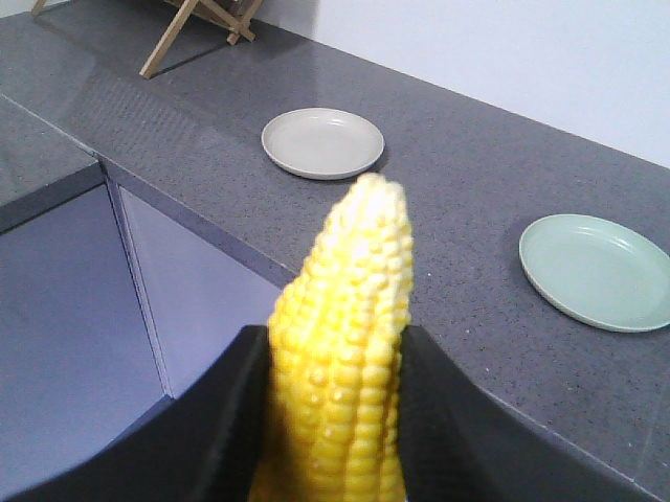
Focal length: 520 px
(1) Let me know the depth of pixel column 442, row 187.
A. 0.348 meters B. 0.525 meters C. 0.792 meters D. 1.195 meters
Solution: C
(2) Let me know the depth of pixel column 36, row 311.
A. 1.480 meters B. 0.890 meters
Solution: B
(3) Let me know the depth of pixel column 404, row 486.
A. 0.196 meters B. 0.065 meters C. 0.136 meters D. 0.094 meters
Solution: D
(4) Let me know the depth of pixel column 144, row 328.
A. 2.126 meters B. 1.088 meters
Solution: B
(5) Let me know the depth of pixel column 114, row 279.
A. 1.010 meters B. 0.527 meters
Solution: A
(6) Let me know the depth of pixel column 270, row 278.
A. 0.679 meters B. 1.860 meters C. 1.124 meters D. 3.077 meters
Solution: A
